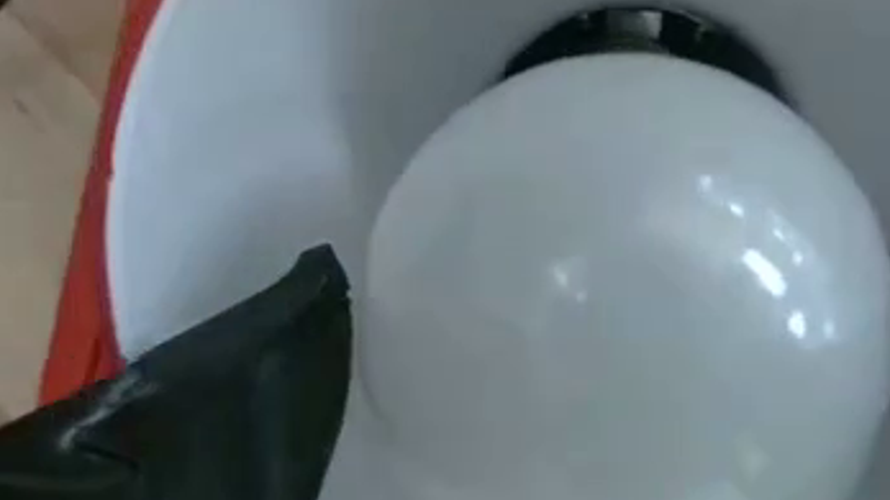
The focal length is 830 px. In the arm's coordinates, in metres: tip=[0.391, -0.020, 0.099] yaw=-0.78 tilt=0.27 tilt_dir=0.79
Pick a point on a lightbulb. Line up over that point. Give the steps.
Lightbulb: at (632, 321)
Where the gripper would land: (617, 289)
Offset right in the image ≈ -0.001 m
Offset up in the image ≈ 0.004 m
Image right, in the arm's axes = (cos(yaw), sin(yaw)) = (cos(-0.78), sin(-0.78)) = (0.711, -0.703)
Image up, in the arm's axes = (-sin(yaw), cos(yaw)) = (0.703, 0.711)
Move = offset right × image right + offset up × image up = -0.001 × (0.711, -0.703) + 0.004 × (0.703, 0.711) = (0.002, 0.004) m
Goal = tip + move = (0.391, -0.020) + (0.002, 0.004) = (0.393, -0.016) m
Distance to move = √(0.002² + 0.004²) = 0.004 m
Lined up before the move (within 0.02 m)? 0.004 < 0.02, so yes
